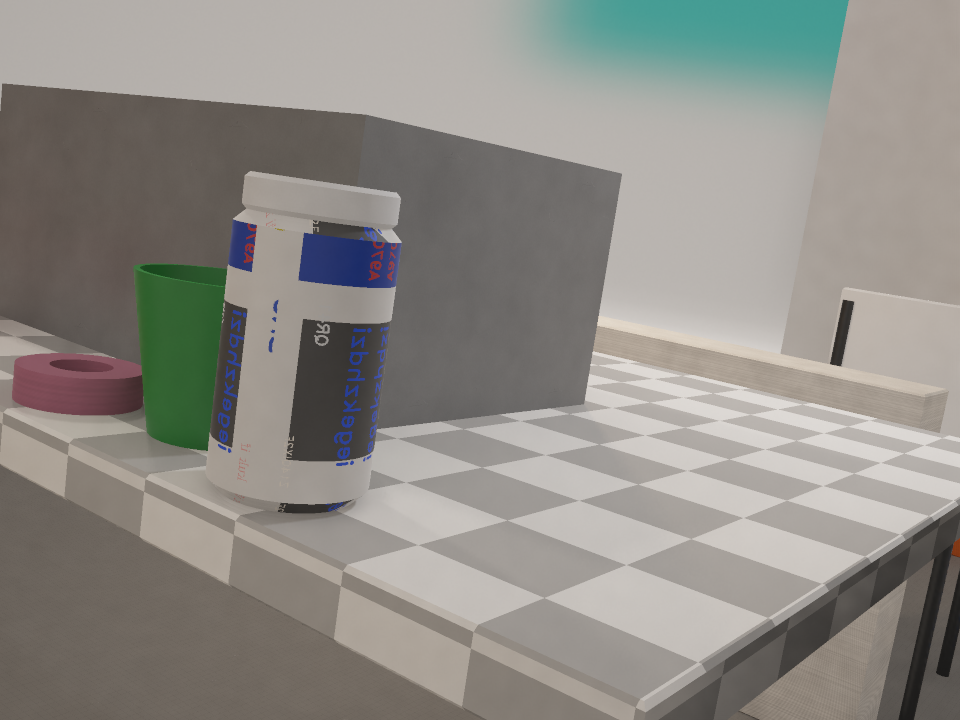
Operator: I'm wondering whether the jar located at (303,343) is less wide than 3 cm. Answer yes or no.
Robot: No
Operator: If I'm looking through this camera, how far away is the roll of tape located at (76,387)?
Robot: 50.5 cm or so.
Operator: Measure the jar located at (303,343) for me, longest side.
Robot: About 13.1 cm, I think.
